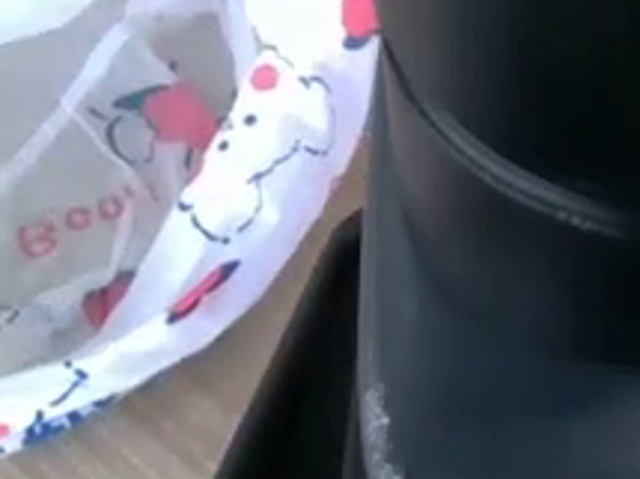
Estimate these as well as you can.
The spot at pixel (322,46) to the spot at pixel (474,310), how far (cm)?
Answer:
Roughly 31.7 cm
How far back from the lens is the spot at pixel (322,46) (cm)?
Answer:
Roughly 37.7 cm
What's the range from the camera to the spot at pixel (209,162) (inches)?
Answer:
Roughly 14.6 in
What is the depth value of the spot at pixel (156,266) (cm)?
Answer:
Roughly 36.1 cm
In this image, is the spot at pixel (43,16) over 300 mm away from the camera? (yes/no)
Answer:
Yes
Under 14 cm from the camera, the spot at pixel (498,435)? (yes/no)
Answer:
Yes
